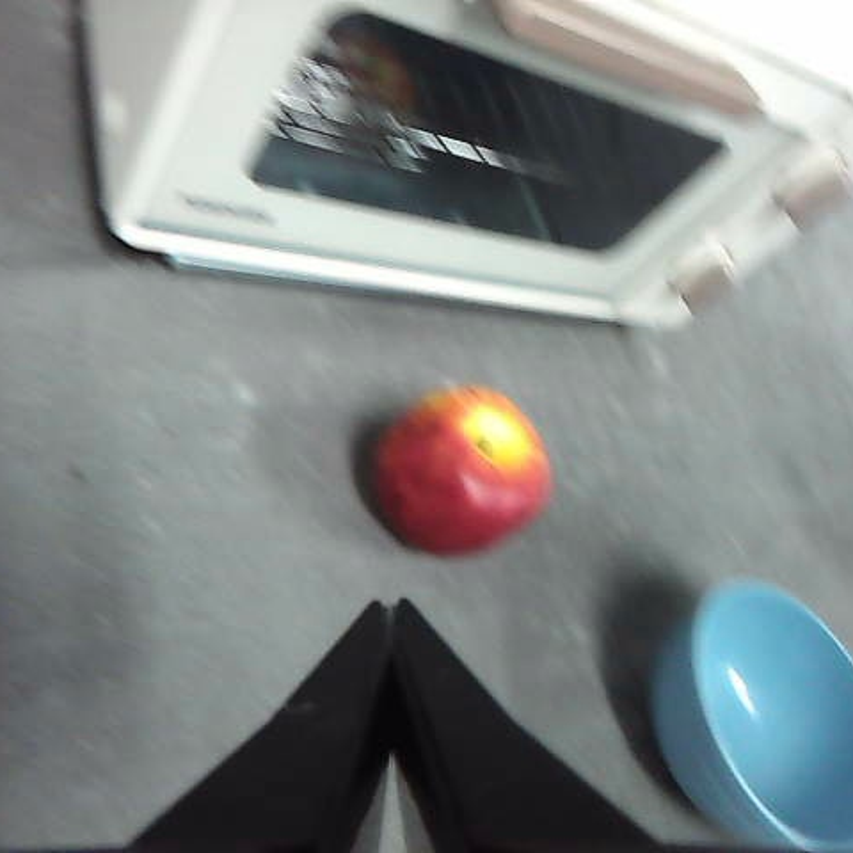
fingertip plane to the blue bowl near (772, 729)	23 cm
the blue bowl side relative to gripper (left/right)	right
TCP lateral offset to the beige handle near (601, 43)	right 7 cm
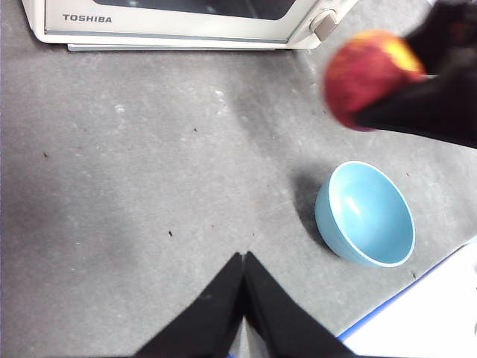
fingertip plane to the blue bowl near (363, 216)	28 cm
the cream Toshiba oven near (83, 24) side relative to gripper (left/right)	left
TCP lateral offset to the blue bowl	right 15 cm
